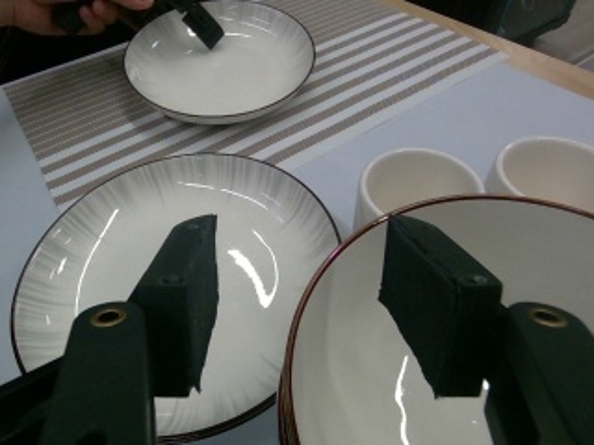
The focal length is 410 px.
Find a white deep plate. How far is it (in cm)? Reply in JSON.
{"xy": [221, 86], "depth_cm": 40.6}
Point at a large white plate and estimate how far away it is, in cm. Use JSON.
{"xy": [570, 262], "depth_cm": 12.8}
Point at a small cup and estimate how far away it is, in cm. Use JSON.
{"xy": [552, 169], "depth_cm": 23.4}
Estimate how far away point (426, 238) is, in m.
0.09
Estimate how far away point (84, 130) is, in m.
0.38
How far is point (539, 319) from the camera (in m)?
0.07
